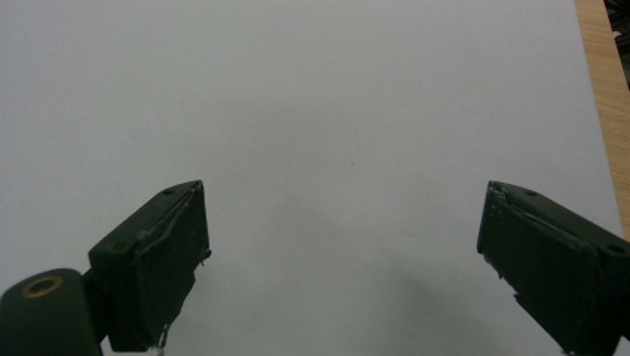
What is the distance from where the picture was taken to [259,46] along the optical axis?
7.41 inches

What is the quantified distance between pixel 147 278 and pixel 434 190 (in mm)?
119

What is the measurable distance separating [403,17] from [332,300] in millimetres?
183

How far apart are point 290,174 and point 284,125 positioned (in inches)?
1.12

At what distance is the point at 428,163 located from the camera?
0.151m

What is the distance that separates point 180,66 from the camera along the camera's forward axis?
6.97 inches

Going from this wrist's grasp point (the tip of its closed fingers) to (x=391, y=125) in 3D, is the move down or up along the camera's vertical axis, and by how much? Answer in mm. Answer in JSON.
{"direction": "up", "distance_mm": 33}

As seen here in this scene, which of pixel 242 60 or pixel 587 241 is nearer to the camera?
pixel 587 241

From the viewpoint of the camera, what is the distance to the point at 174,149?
148 mm

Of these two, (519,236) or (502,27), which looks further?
(502,27)

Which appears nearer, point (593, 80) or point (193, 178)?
point (193, 178)

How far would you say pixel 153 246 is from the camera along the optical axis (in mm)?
66

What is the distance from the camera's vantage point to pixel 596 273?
5.8cm

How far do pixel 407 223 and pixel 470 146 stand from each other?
56mm

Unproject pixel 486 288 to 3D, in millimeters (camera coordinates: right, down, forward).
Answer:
(66, 42, 123)

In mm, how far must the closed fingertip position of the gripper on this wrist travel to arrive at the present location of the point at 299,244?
29

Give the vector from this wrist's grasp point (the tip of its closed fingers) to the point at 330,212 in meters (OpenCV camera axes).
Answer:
(-0.002, 0.008, 0.023)

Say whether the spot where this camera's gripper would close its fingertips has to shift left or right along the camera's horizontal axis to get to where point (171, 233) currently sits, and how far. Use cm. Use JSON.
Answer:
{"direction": "left", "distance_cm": 4.1}

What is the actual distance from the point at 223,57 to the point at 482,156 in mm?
147

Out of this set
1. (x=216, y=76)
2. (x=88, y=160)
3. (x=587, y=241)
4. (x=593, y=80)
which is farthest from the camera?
(x=593, y=80)

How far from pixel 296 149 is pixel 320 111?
0.026 m

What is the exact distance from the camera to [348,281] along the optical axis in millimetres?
121

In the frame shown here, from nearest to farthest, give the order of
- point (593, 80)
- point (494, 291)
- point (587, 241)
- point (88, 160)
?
point (587, 241) < point (494, 291) < point (88, 160) < point (593, 80)

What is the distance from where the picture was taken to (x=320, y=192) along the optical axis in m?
0.140

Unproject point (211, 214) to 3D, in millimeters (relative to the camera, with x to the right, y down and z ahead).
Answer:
(-42, 15, 133)

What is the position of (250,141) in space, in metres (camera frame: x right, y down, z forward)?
(-0.030, -0.017, 0.152)

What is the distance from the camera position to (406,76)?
0.180 meters
